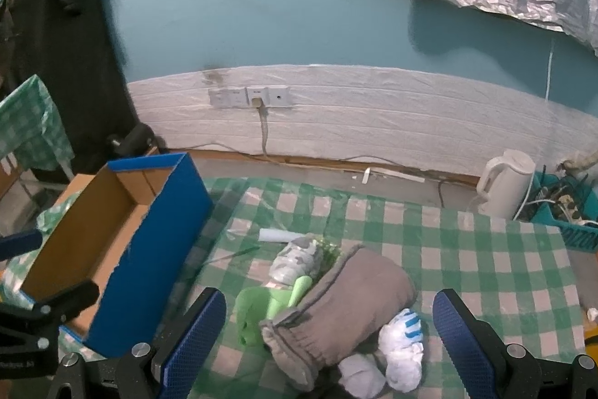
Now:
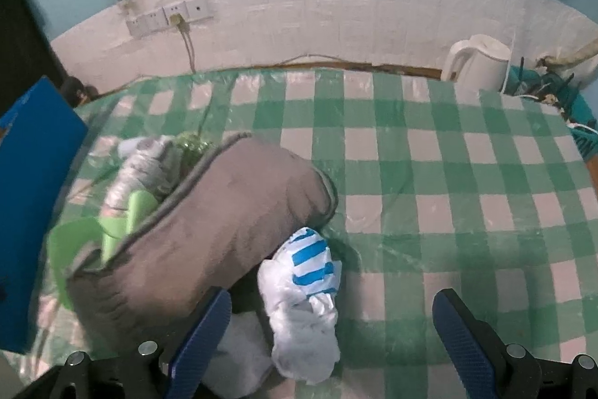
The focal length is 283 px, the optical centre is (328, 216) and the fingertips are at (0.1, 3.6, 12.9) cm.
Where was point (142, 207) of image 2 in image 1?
[303, 285]
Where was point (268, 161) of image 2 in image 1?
[380, 266]
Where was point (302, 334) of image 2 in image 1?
[405, 364]
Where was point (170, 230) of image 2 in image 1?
[334, 304]
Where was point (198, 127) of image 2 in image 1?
[323, 231]
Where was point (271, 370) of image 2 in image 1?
[384, 384]
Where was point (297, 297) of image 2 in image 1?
[406, 343]
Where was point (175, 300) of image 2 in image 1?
[347, 343]
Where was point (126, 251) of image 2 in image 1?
[305, 313]
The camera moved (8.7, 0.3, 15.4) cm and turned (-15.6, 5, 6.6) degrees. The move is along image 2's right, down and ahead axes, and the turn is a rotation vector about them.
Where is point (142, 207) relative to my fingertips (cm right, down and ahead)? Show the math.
Match in image 1: (303, 285)
Lens distortion: too large to triangulate
Estimated depth ≈ 17.9 cm
Right of the camera ≈ -14.0 cm
Down from the camera ≈ -0.7 cm
From the fingertips = (right, down, depth) - fingertips = (-14.0, -0.7, 17.9) - (0.1, 3.6, 12.9) = (-14.1, -4.3, 5.0) cm
If I closed now, would that point be between the fingertips? no
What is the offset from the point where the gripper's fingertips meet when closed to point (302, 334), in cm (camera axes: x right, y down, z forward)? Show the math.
Match in image 1: (405, 364)
Lens distortion: too large to triangulate
Estimated depth ≈ 15.1 cm
Right of the camera ≈ -1.5 cm
Down from the camera ≈ 6.7 cm
From the fingertips = (right, down, depth) - fingertips = (-1.5, 6.7, 15.1) - (0.1, 3.6, 12.9) = (-1.6, 3.1, 2.2) cm
If I closed now, would that point be between the fingertips? no
